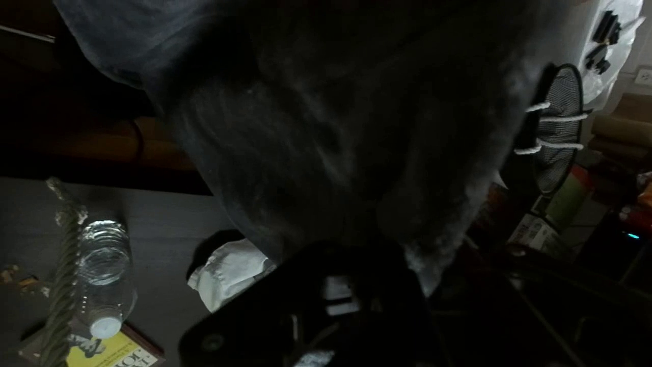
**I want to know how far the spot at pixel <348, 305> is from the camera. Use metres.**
0.123 metres.

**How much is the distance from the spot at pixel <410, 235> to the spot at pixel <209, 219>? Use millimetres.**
555 millimetres.

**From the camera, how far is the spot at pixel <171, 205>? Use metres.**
0.591 metres.

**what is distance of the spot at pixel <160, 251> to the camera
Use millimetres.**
611 millimetres.

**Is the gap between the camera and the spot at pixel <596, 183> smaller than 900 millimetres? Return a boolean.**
False

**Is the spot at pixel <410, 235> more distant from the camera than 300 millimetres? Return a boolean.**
False

